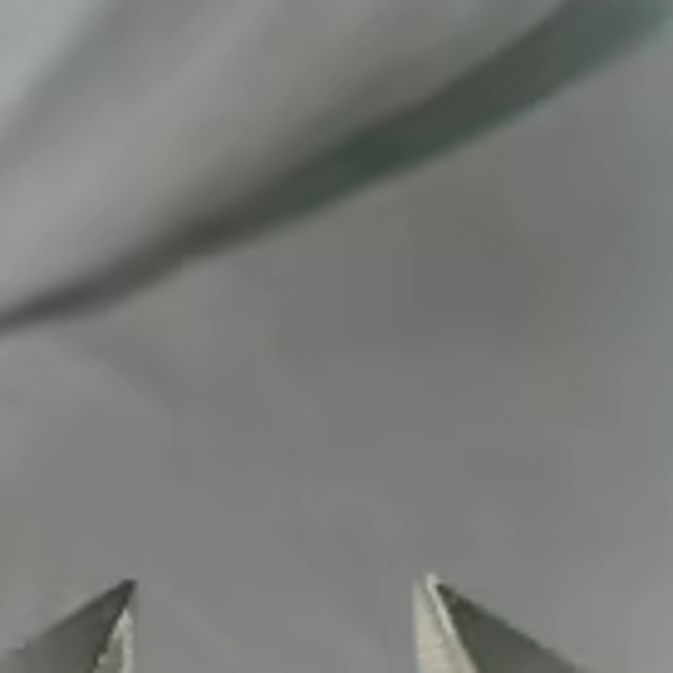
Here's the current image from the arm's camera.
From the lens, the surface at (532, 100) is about 25.8 cm away.
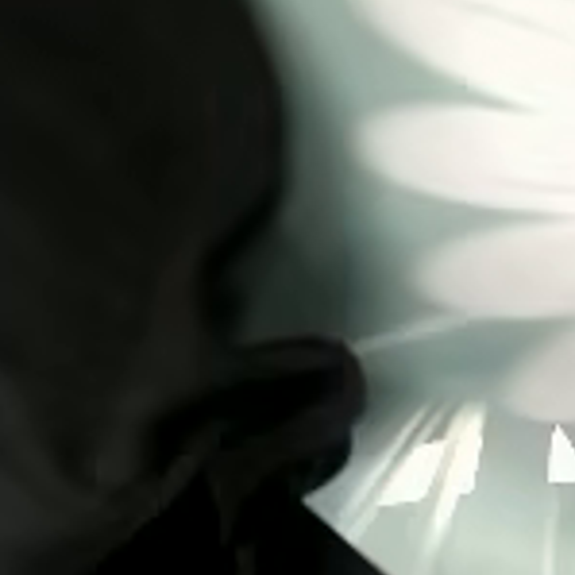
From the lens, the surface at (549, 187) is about 13.2 cm away.
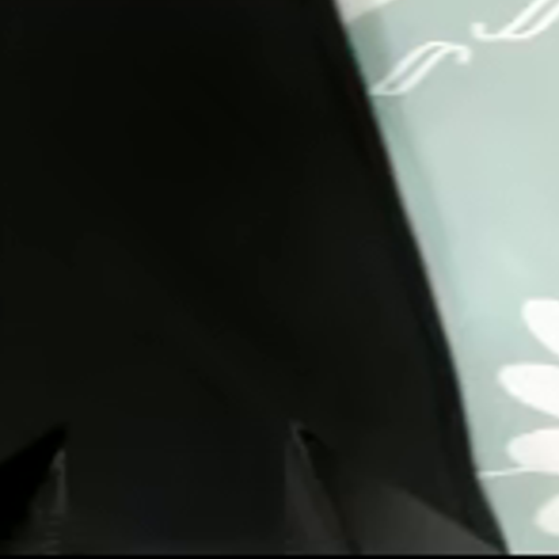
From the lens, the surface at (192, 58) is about 25.6 cm away.
